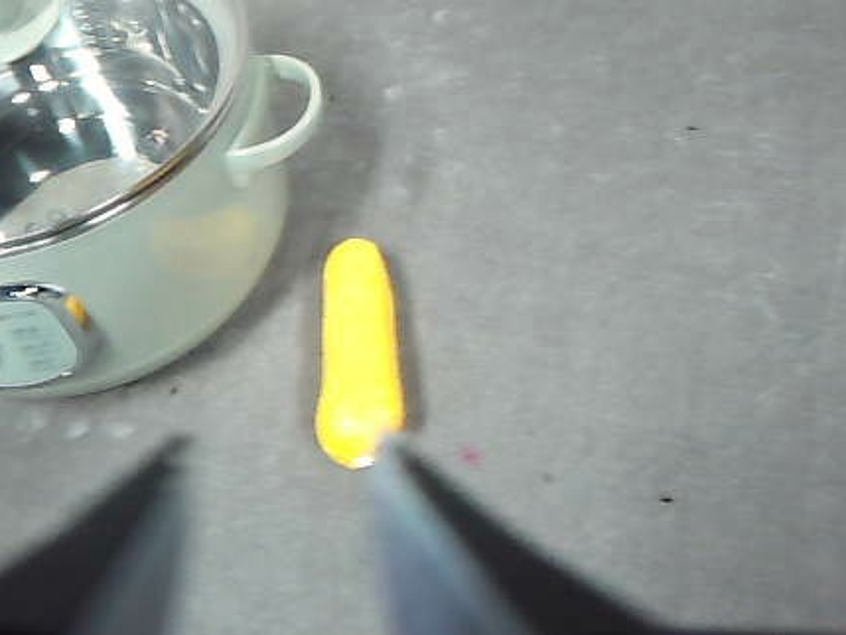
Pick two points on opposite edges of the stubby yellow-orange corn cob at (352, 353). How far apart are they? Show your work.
True size ≈ 4.2 cm
Endpoints: (320, 353), (403, 353)
Size in pixels = 403 - 320 = 83 px
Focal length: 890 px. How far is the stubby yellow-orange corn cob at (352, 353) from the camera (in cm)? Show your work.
Depth = focal length · true size / size in pixels = 890 · 4.2 / 83 = 45.0 cm
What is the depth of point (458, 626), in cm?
8.1
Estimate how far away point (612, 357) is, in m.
0.454
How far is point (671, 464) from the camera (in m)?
0.417
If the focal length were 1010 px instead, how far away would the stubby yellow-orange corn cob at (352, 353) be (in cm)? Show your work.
Depth = focal length · true size / size in pixels = 1010 · 4.2 / 83 = 51.1 cm
